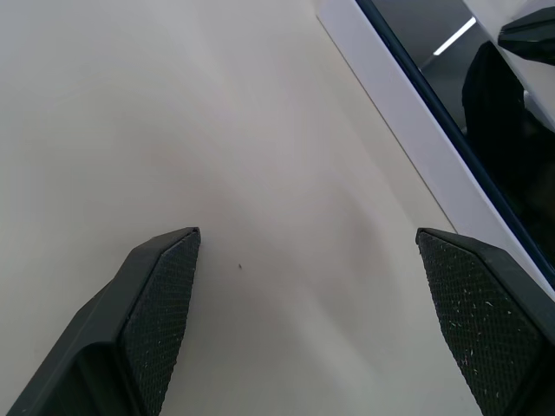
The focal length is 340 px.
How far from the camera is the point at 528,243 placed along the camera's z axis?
12.2 centimetres

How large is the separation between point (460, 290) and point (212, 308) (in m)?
0.064

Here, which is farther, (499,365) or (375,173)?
(375,173)

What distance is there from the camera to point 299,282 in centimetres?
10.8

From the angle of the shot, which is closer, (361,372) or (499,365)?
(499,365)

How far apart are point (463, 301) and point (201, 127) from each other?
9.0 centimetres

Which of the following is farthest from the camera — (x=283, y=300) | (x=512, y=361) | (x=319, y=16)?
(x=319, y=16)

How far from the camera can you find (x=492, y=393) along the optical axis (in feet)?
0.215

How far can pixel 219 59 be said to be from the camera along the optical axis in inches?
4.83

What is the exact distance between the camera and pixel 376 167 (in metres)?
0.135

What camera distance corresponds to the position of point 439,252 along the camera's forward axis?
9.0 cm

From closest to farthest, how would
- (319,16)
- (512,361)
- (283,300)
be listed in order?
(512,361) < (283,300) < (319,16)

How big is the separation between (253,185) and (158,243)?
0.138ft

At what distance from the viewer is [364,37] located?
12.9 centimetres

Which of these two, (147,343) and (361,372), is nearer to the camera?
(147,343)

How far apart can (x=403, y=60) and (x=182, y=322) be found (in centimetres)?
11.6

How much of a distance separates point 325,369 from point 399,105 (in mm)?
99

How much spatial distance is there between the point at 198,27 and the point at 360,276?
10.6 centimetres

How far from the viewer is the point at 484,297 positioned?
68mm

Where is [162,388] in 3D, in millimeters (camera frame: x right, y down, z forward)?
(-24, 38, 71)

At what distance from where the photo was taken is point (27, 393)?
51 millimetres

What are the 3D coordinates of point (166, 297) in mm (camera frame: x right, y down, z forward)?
(-24, 19, 74)

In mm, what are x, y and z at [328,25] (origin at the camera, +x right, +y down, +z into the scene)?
(21, -77, 141)
